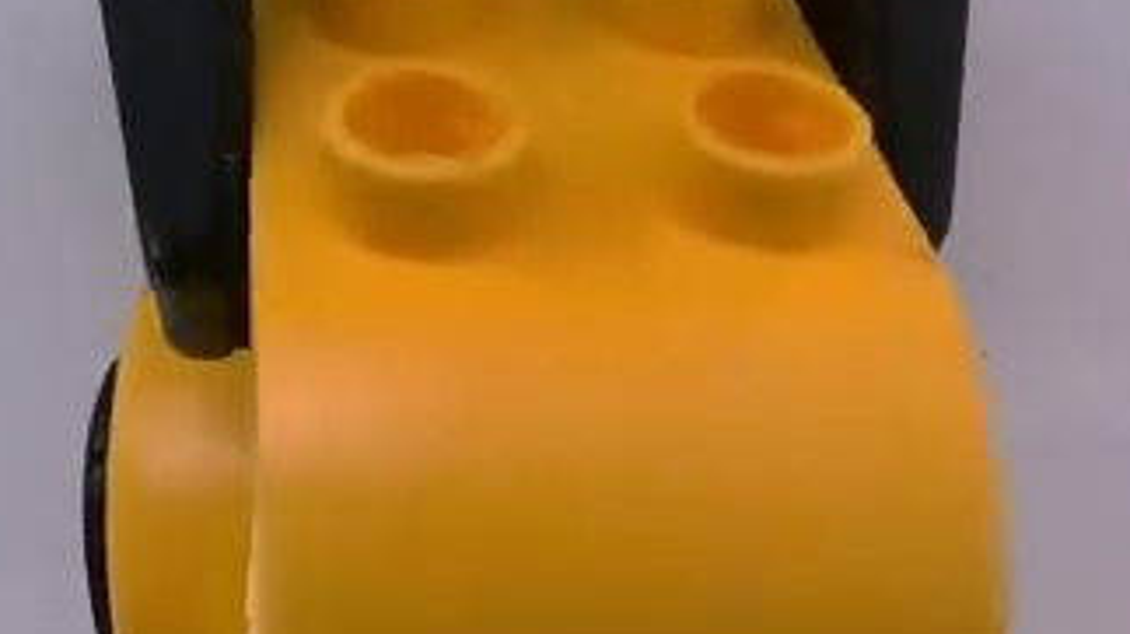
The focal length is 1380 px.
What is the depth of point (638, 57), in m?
0.072
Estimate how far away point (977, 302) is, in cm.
14.9
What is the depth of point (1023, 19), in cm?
18.6
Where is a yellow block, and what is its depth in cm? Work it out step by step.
Pixel: (627, 509)
Opposite edges: (255, 402), (975, 373)
Size in the image = sqrt((975 - 255)**2 + (402 - 373)**2) = 721 px
True size ~ 3.0 cm
Distance = focal length * true size / size in the image = 1380 * 3.0 / 721 = 5.7 cm
